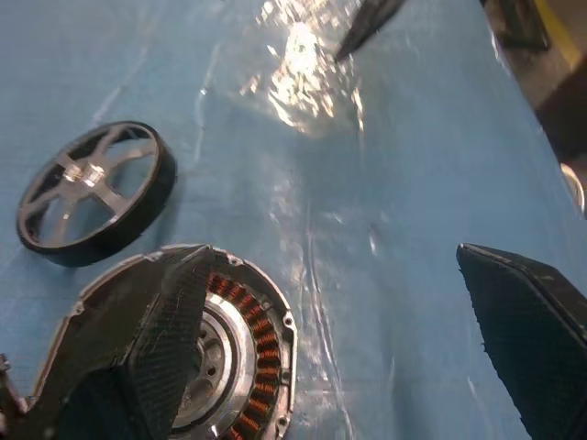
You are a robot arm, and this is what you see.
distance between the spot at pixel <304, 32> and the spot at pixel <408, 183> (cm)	16.5
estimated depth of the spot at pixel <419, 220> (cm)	19.8
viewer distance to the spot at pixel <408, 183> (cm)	21.2
